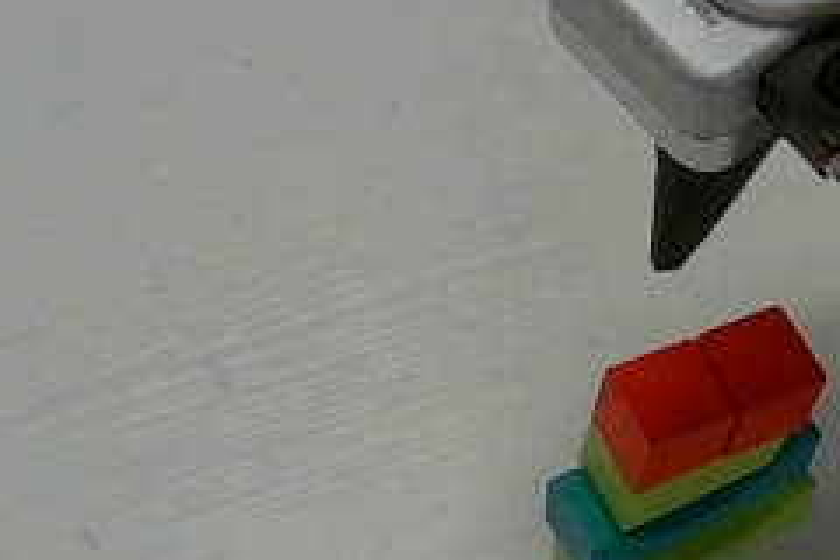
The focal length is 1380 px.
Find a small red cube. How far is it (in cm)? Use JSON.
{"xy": [757, 351], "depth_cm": 34.5}
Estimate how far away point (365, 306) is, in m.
0.45
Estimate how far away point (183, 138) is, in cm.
47.0
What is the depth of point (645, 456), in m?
0.33
